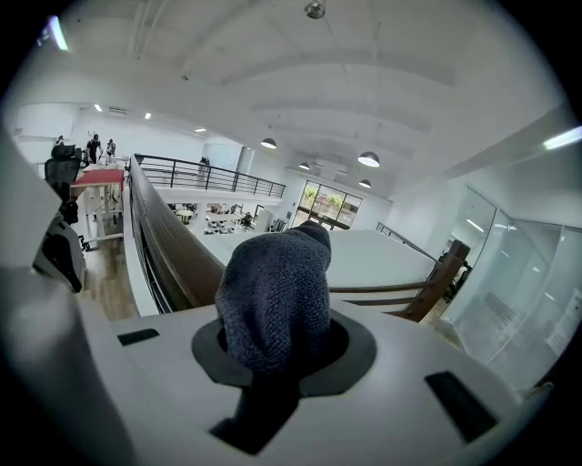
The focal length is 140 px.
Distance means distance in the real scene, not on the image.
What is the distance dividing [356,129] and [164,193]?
559.4 centimetres

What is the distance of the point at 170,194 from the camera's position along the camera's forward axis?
3.260 meters

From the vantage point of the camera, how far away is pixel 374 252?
130.4cm

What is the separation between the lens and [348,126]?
2.949 metres

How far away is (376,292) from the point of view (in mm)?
1255

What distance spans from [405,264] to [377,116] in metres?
3.043

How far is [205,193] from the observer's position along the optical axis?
13.832 feet

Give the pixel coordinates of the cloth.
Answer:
(273, 286)

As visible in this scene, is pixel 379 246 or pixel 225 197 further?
pixel 225 197

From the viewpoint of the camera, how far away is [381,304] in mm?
1241

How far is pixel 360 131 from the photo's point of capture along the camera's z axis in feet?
9.561

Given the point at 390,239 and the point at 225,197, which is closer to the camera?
the point at 390,239

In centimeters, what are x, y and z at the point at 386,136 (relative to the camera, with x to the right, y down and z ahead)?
(239.1, -236.6, 263.5)

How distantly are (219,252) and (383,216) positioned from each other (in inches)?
257.23

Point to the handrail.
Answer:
(174,238)

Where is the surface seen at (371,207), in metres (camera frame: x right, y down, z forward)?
(3.813, -1.154, 5.889)

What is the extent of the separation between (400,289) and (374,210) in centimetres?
569.3

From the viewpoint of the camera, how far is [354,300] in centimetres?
140.8
